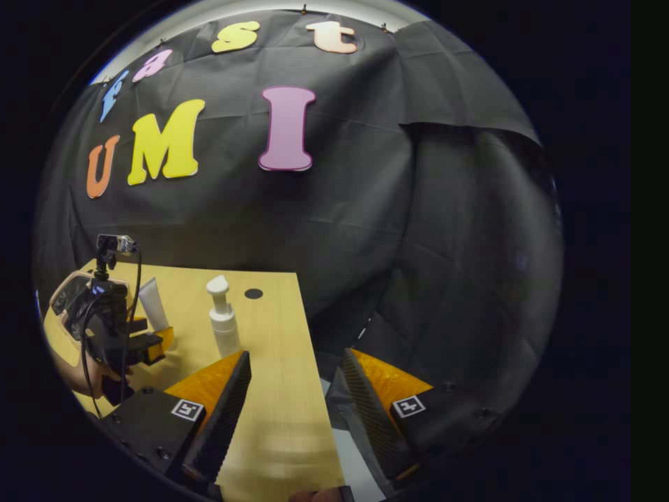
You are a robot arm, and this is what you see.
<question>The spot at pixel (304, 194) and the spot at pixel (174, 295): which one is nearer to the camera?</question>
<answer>the spot at pixel (174, 295)</answer>
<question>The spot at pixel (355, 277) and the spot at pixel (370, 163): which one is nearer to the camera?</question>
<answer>the spot at pixel (370, 163)</answer>
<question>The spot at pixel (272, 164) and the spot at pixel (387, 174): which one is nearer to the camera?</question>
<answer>the spot at pixel (272, 164)</answer>
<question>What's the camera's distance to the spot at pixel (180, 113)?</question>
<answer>50.3 centimeters</answer>
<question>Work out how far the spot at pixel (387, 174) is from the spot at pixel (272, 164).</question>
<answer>38.8 centimeters</answer>
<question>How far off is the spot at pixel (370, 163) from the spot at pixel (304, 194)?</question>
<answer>26.0 centimeters</answer>
